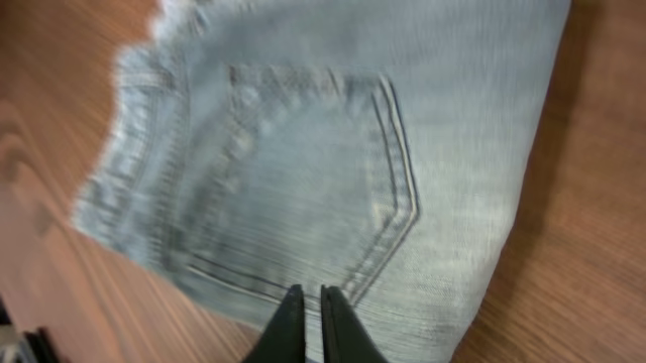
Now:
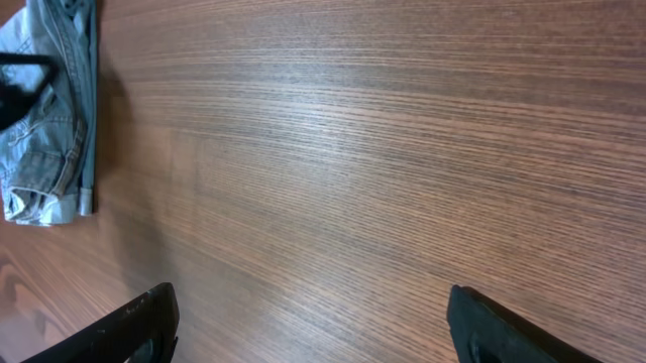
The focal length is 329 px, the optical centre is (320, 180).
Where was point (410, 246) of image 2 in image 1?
out of view
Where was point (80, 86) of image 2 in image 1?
out of view
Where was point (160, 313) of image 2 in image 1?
on the gripper
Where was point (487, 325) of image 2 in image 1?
on the gripper
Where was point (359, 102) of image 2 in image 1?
out of view
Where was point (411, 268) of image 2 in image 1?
out of view
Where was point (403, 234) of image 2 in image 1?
out of view
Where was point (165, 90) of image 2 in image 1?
out of view
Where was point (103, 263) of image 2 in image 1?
hidden
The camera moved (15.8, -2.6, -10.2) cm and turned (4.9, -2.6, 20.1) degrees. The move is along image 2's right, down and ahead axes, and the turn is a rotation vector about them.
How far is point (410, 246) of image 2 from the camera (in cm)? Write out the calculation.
In image 1: out of view, so can't triangulate
Depth by eye ≈ 19.5 cm
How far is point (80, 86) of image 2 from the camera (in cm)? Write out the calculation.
In image 1: out of view, so can't triangulate
Depth by eye ≈ 37.1 cm
